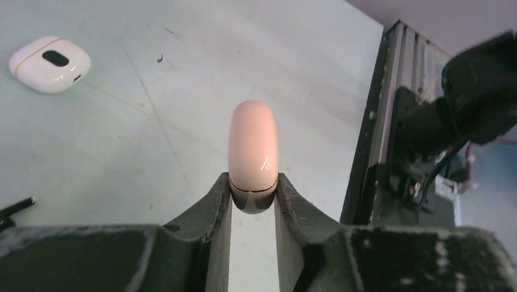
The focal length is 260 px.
What would you say the width of the white case @ (50, 63) is?
~0.051 m
